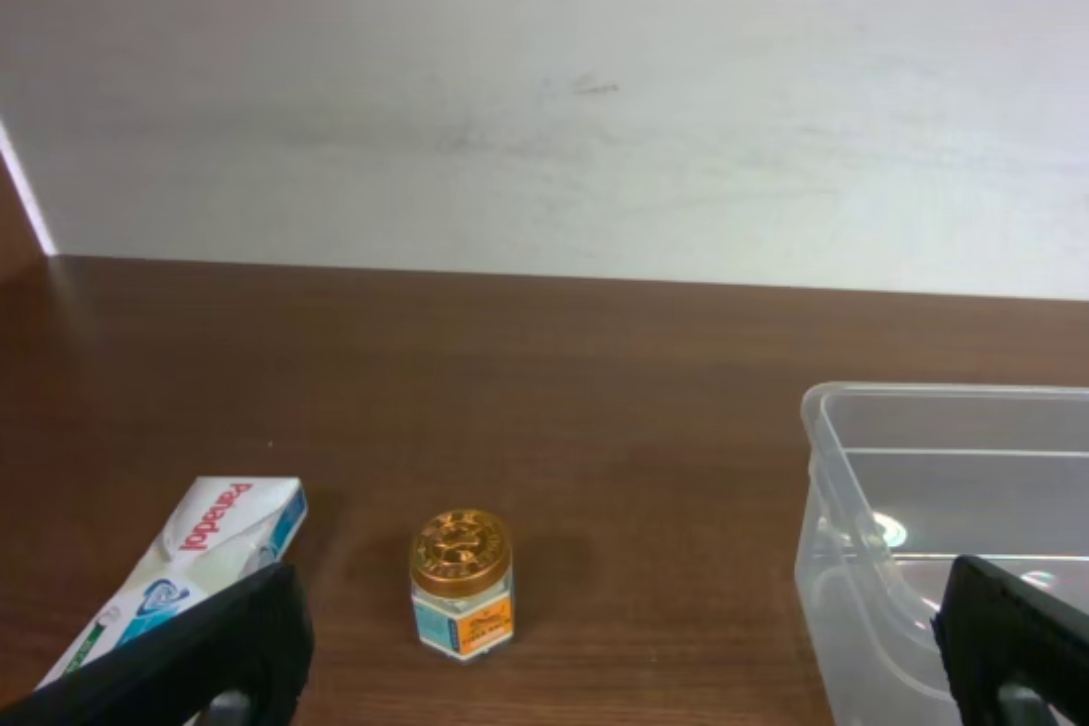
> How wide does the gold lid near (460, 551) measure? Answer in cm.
3.9 cm
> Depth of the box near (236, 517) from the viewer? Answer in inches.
11.5 in
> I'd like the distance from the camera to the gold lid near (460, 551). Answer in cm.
25.8 cm
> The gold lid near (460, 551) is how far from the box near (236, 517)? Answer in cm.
11.6 cm
